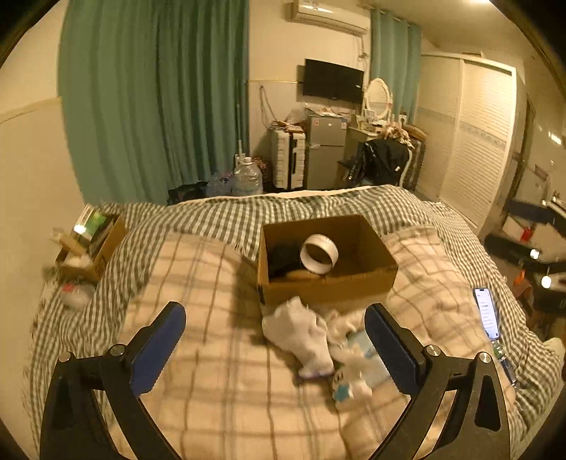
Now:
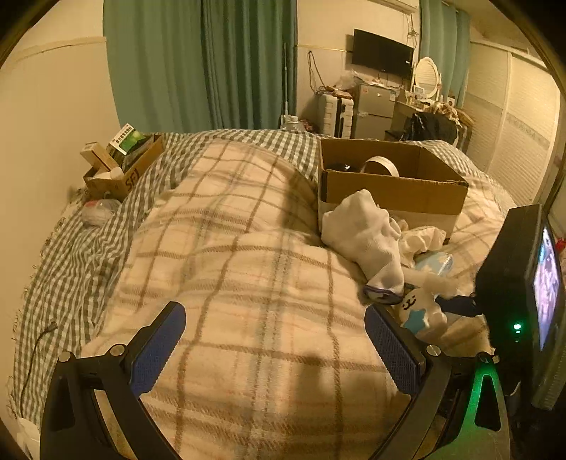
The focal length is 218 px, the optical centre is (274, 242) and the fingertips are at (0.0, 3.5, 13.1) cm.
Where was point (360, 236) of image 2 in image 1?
[290, 339]
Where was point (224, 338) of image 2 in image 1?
[201, 425]
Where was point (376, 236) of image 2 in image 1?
[303, 338]
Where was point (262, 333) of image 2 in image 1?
[224, 420]
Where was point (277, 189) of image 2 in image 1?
[226, 286]
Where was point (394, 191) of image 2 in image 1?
[324, 290]
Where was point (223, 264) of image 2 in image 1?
[191, 373]
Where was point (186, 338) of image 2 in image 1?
[179, 427]
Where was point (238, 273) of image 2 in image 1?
[203, 380]
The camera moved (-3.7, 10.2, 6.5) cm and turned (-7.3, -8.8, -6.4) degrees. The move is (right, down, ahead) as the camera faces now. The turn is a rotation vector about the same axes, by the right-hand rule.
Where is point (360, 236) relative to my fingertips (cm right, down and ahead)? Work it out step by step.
Match in image 1: (290, 339)
Lens distortion: too large to triangulate
Estimated depth ~ 21.0 cm
Right of the camera ~ 8.7 cm
Down from the camera ~ -0.6 cm
Offset = (right, down, depth) - fingertips = (8.7, -0.6, 21.0) - (0.0, 3.5, 13.1) = (8.7, -4.1, 7.9) cm
Between the fingers? no
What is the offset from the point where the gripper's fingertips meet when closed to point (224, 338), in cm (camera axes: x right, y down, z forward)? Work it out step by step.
Match in image 1: (201, 425)
Lens distortion: too large to triangulate
Estimated depth ~ 12.6 cm
Right of the camera ~ -3.2 cm
Down from the camera ~ 6.1 cm
Offset = (right, down, depth) - fingertips = (-3.2, 6.1, 12.6) - (0.0, 3.5, 13.1) = (-3.2, 2.6, -0.5) cm
Between the fingers? no
